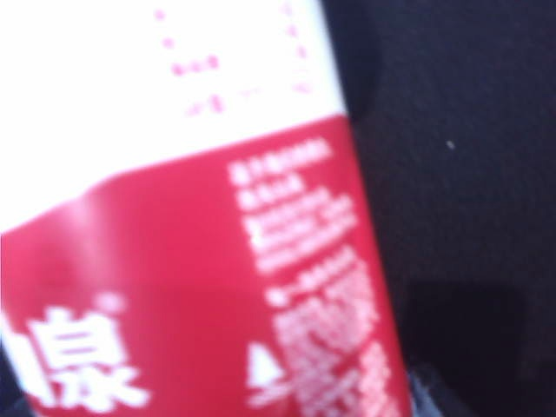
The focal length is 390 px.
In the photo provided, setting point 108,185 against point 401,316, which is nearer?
point 108,185

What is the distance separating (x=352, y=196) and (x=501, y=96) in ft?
0.164

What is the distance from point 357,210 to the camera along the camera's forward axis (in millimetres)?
70

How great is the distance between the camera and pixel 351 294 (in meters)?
0.068

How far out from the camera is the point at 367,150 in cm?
9.6

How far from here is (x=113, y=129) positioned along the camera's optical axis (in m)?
0.051

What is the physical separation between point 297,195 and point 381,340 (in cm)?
3.3

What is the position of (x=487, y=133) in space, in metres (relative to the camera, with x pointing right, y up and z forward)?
(0.047, 0.018, 0.093)

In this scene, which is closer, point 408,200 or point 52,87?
point 52,87

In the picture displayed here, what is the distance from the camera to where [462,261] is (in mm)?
100

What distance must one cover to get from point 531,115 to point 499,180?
0.016 m

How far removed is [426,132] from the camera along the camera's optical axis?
9.4 centimetres

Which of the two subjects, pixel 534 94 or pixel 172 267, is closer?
pixel 172 267

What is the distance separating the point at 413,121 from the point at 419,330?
0.179ft

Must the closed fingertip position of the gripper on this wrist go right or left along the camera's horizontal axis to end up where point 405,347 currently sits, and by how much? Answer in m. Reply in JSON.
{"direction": "right", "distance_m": 0.042}

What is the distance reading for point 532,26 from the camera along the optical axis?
8.7 centimetres

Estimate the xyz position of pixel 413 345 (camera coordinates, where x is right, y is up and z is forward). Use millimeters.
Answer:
(35, -37, 106)

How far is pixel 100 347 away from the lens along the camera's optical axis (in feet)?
0.183

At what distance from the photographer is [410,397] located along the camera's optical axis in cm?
8.1

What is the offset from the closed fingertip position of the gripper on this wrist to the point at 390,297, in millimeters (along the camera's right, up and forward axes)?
(37, 15, 9)

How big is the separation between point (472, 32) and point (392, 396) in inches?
3.11

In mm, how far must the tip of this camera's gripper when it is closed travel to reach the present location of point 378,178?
56

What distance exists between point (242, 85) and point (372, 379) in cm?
5.5

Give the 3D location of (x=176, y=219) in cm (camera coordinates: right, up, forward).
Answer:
(-1.5, -0.1, 5.4)
